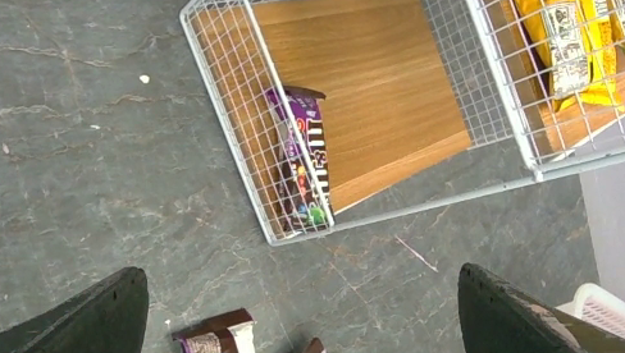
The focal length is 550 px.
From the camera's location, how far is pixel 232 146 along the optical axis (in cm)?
44.4

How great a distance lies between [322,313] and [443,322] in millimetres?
159

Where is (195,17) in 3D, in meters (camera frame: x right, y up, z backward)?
(-0.093, 0.125, -0.442)

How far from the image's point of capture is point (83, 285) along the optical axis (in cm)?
35.6

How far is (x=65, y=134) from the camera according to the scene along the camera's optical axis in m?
0.37

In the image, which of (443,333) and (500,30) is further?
(443,333)

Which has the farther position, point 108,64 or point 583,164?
point 108,64

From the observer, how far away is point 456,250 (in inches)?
23.47

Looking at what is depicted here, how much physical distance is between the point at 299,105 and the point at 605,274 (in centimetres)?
59.7

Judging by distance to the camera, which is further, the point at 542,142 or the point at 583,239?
the point at 583,239

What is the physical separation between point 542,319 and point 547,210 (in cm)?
68.3

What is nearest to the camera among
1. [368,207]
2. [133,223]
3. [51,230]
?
[51,230]

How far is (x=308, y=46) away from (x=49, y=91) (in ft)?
0.75

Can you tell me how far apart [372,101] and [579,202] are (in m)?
0.42

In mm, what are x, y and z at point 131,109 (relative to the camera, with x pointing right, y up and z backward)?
(-132, 48, -403)

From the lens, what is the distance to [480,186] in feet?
2.12

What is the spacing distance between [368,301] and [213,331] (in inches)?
6.60

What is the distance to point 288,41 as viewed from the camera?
1.620ft

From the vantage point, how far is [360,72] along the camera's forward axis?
1.774 feet

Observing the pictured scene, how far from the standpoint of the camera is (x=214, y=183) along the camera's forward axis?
17.00 inches

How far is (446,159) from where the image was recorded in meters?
0.62

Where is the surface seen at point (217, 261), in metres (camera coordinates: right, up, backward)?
(-0.073, -0.065, -0.419)

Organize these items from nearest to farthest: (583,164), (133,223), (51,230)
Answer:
(583,164) < (51,230) < (133,223)
